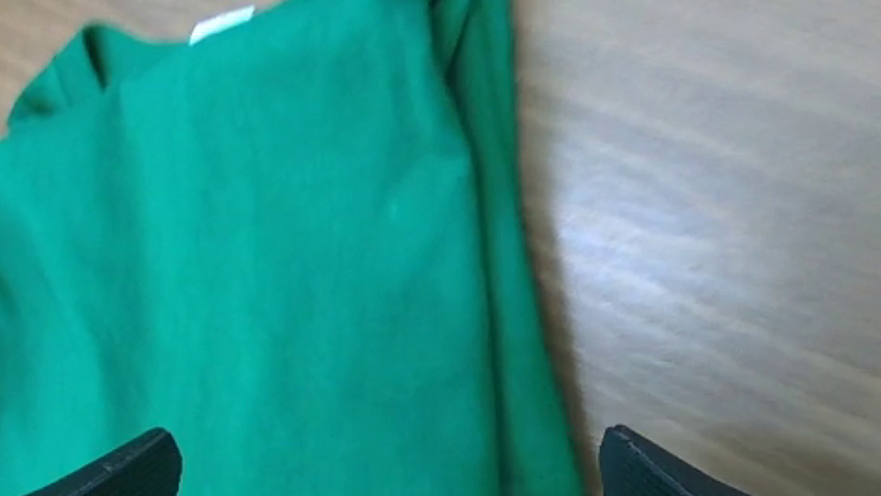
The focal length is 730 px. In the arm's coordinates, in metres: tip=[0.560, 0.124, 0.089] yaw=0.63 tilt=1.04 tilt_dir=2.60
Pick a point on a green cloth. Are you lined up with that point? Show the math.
Green cloth: pixel (246, 237)
Spot straight below the gripper: (483, 428)
Error right in the picture ≈ -0.078 m
Error up in the picture ≈ 0.057 m
Picture right, in the arm's axes = (cos(yaw), sin(yaw)) = (cos(0.63), sin(0.63)) = (0.808, 0.589)
Picture up, in the arm's axes = (-sin(yaw), cos(yaw)) = (-0.589, 0.808)
Move = error right × picture right + error up × picture up = -0.078 × (0.808, 0.589) + 0.057 × (-0.589, 0.808) = (-0.097, 0.000) m
Goal = tip + move = (0.560, 0.124) + (-0.097, 0.000) = (0.463, 0.124) m
Distance to move = √((-0.097)² + 0.000²) = 0.097 m
Lined up (within 0.02 m)? 0.097 ≥ 0.02, so no
